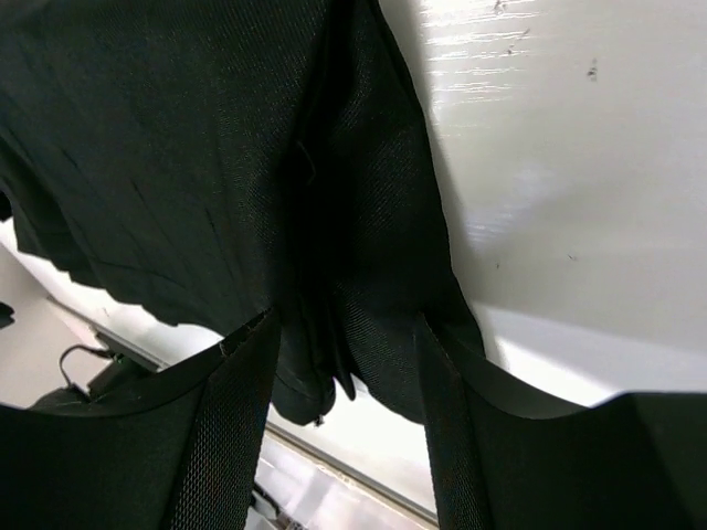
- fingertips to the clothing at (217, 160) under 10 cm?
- Yes.
